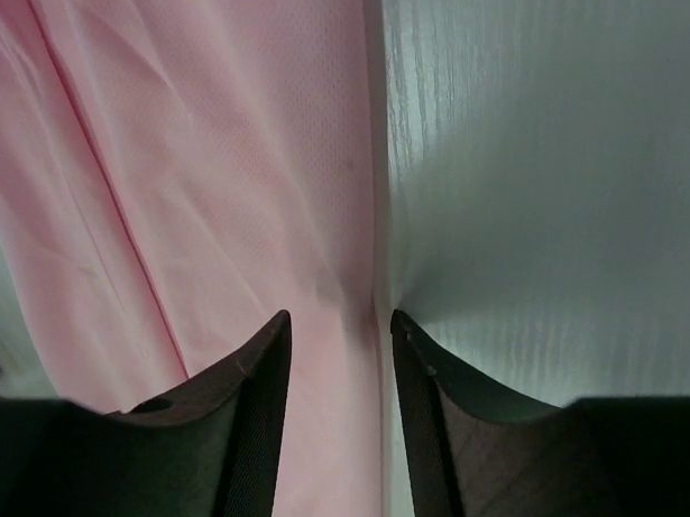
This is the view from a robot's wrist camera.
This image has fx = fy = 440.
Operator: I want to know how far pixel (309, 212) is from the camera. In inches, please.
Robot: Roughly 5.6 in.
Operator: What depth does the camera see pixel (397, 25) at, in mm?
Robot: That's 105 mm.
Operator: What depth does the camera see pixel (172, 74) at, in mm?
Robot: About 139 mm.
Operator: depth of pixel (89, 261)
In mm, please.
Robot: Close to 214 mm.
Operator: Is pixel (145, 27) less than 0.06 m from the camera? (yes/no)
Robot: No
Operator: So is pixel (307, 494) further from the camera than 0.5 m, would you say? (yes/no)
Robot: No
